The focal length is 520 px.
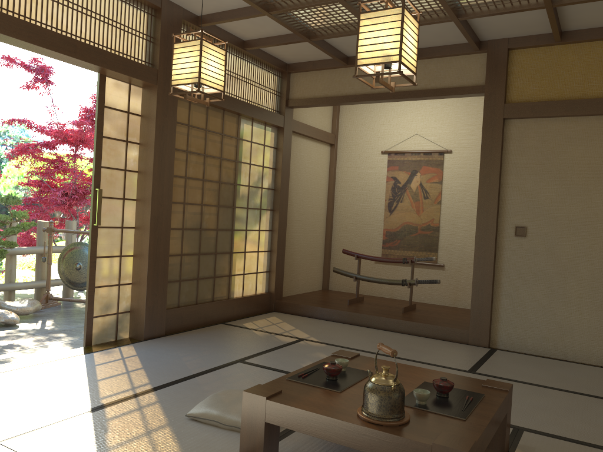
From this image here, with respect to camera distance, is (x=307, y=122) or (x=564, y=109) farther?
(x=307, y=122)

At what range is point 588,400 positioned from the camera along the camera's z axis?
11.9 feet

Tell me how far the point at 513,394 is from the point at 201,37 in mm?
3107

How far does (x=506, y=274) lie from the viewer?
505 centimetres

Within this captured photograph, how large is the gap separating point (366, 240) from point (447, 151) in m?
1.62

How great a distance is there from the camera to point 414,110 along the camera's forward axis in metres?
6.95

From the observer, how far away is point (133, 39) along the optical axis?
14.4 feet

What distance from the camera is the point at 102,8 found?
4112 millimetres

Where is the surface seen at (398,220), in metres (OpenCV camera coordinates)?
(1.30, -0.08, 7.02)

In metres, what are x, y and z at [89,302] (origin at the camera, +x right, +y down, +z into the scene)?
(-1.74, 0.63, 4.29)

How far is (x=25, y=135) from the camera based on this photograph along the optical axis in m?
9.77

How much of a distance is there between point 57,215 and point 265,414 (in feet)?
30.3

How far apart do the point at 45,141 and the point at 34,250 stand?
269cm

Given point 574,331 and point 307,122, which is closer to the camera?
point 574,331

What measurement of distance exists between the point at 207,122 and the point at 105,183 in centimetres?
131

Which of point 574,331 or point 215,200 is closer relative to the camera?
point 574,331

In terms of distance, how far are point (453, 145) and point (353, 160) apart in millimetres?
1410

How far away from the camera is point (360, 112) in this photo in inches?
289

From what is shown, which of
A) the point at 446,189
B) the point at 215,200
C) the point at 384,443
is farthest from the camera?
the point at 446,189

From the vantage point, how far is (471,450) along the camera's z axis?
191cm

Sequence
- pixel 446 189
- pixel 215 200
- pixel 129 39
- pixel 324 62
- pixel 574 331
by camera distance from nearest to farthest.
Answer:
pixel 129 39 → pixel 574 331 → pixel 215 200 → pixel 324 62 → pixel 446 189

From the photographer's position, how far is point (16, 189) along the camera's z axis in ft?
31.9

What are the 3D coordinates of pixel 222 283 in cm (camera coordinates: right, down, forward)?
(-85, 62, 560)
